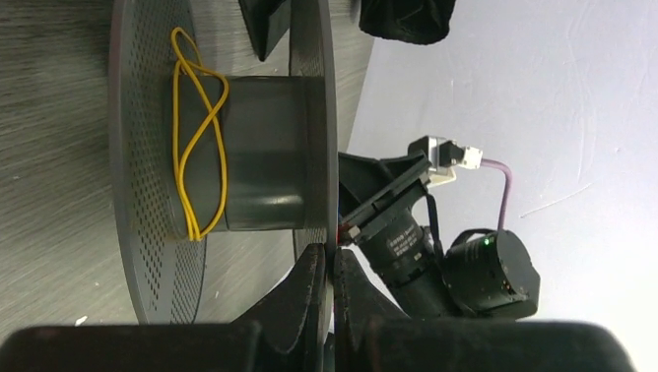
How far off is the spot at (179,233) from whoever took this picture? Answer: 20.1 cm
Which is nearer to us in this shot, the spot at (224,66) or the spot at (374,67)? Answer: the spot at (224,66)
Give an estimate of the distance between the spot at (374,67) and the spot at (98,243). Answer: 52.4 cm
How far do you reckon the spot at (589,179) is from the spot at (135,213)? Answer: 67.1 cm
Of the spot at (589,179) and the spot at (135,213), which sits deeper in the scene? Answer: the spot at (589,179)
